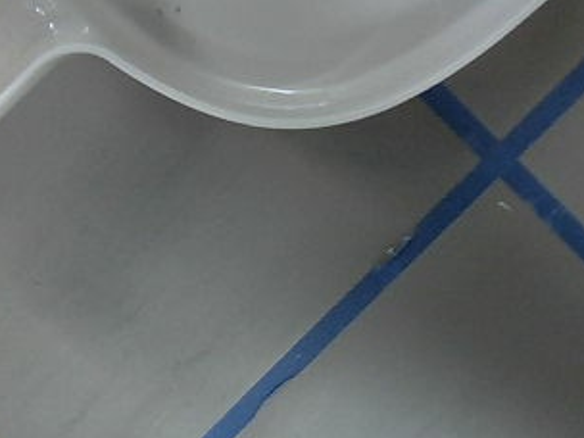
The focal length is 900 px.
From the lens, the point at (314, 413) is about 375 millimeters away.
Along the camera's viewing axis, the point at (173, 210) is 362 millimeters out.
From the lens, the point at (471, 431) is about 379 millimeters away.
